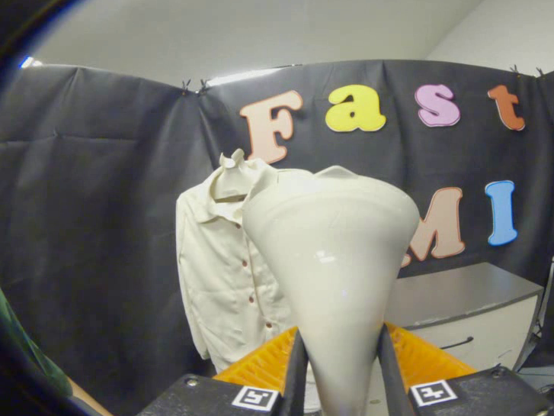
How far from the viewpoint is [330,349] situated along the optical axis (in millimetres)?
101

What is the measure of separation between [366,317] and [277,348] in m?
0.049

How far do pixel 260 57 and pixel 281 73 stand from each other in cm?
94.2

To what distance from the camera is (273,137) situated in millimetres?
957

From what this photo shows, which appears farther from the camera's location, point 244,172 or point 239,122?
point 239,122

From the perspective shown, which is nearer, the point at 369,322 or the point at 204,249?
the point at 369,322

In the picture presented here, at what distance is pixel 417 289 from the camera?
547 millimetres

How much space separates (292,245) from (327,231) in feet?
0.066

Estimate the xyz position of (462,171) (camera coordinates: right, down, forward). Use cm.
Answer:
(67.6, -17.0, 71.4)

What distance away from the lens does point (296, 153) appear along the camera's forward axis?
3.043 ft

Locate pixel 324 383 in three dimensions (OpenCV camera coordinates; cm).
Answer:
(1.6, 10.8, 9.8)

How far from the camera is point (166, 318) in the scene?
706mm

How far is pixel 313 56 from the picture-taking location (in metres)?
1.527

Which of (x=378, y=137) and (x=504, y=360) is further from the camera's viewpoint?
(x=378, y=137)

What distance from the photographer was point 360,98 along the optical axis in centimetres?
85.5

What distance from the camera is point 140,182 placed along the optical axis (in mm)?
812

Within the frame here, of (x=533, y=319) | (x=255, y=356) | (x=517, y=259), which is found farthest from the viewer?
(x=517, y=259)

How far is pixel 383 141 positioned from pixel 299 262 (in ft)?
2.810

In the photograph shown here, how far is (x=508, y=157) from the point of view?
637mm

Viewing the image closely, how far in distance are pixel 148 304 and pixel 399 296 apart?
79.2cm

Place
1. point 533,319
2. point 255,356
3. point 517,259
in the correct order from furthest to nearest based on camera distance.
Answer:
point 517,259 → point 533,319 → point 255,356

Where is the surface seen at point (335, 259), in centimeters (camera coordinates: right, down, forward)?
(2.8, 2.9, 11.4)

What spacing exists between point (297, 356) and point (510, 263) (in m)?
1.071
